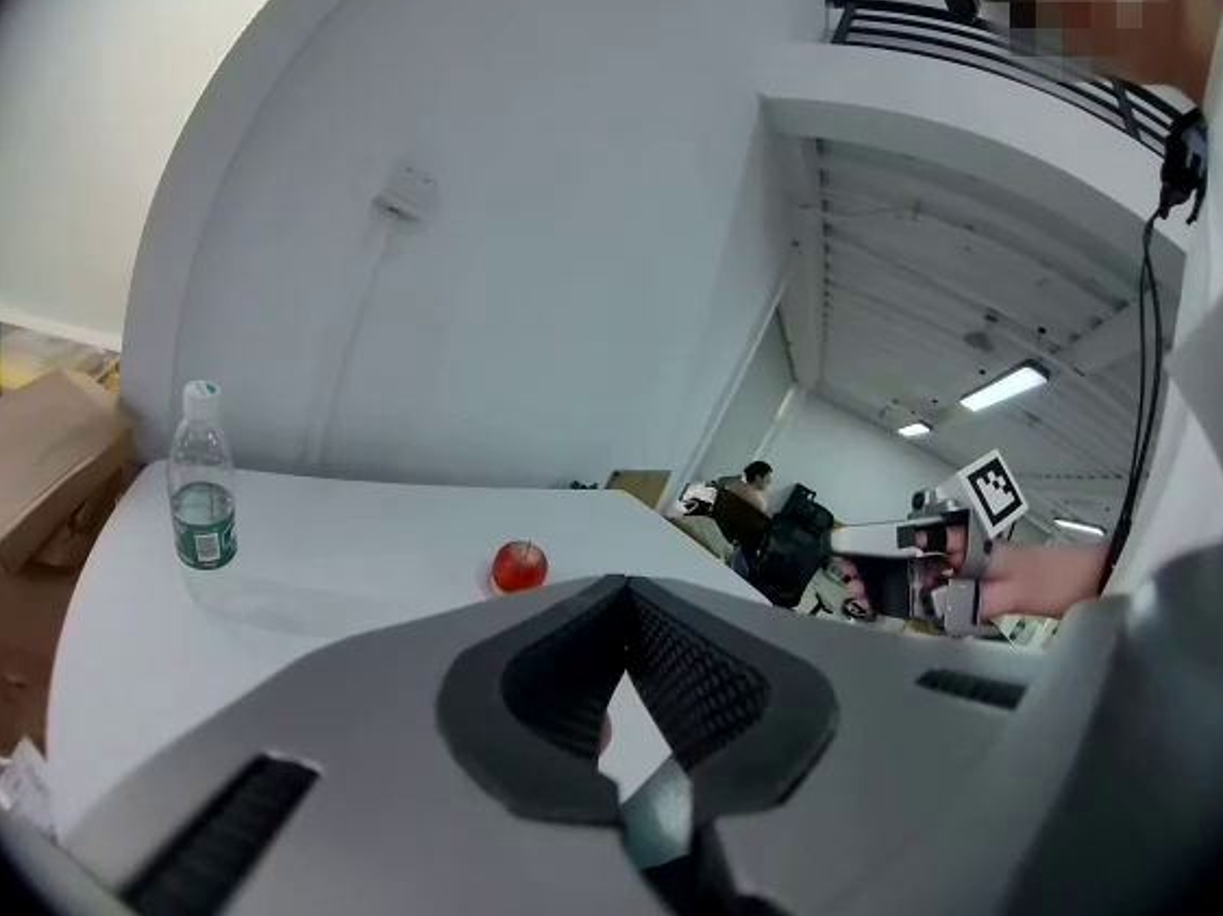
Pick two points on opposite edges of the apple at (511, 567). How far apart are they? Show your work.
Real size ~ 7.6 cm
Edges: (492, 567), (547, 567)
Apparent size = 547 - 492 = 55 px
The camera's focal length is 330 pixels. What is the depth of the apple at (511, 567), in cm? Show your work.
Distance = focal length * real size / apparent size = 330 * 7.6 / 55 = 45.6 cm
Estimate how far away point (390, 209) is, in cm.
40.3
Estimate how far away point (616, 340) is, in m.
1.002
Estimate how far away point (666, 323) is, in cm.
117.2
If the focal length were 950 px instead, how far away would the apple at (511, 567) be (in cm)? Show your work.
Distance = focal length * real size / apparent size = 950 * 7.6 / 55 = 131.3 cm
